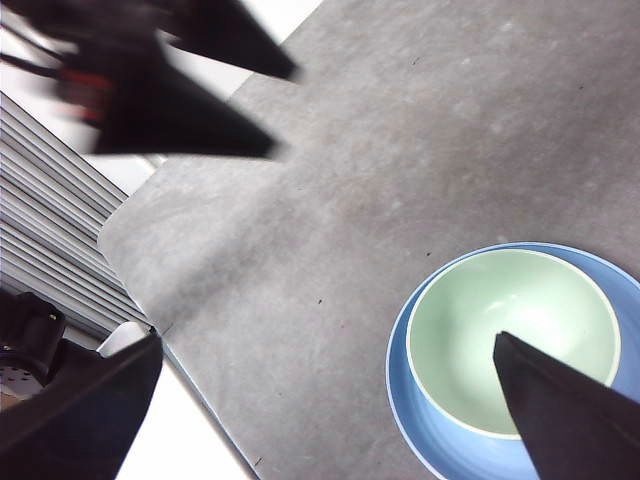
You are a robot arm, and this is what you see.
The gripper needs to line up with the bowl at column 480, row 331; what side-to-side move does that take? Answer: 12.4cm right.
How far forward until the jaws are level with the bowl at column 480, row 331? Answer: 21.2cm.
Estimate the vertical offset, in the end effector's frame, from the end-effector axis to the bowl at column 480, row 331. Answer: 13.2cm down.
